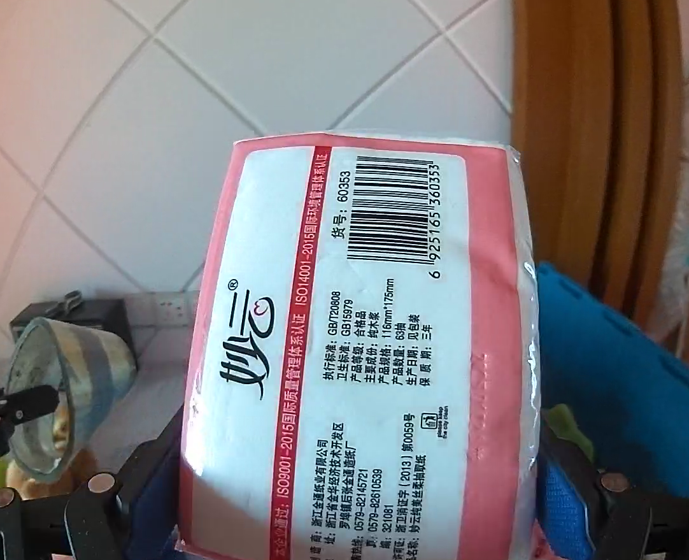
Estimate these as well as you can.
If you measured from the camera, would point x=665, y=109 or point x=344, y=248 be closer? point x=344, y=248
Could you estimate how far point x=270, y=268 is from the camera? Round it. 10 cm
Along the viewing direction, how far away is point x=365, y=450? Round it. 8 cm
I'm checking: point x=605, y=243 further than 40 cm from the camera? Write 1 for yes and 0 for no. 1
Distance of point x=204, y=97 from the lens? Round it. 66 cm
Quick one: depth of point x=218, y=106? Round it. 67 cm
